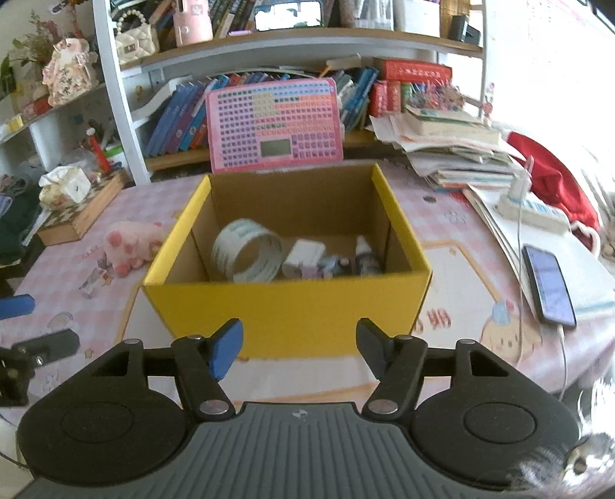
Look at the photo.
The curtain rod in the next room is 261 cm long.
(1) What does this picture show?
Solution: A robot gripper faces a cluttered table with an open yellow box holding a few items, with shelves of books behind it and a phone on the right.
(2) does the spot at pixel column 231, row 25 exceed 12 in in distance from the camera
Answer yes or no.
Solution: Yes
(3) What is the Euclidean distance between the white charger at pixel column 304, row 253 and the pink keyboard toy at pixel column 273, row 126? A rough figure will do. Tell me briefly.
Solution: 16 in or so.
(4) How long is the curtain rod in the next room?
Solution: The curtain rod in the next room is 261 cm long.
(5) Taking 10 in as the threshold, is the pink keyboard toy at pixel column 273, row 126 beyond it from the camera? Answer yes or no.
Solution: Yes
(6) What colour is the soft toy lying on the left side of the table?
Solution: Pink
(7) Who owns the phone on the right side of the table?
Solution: I can't tell from the photo who owns the phone.
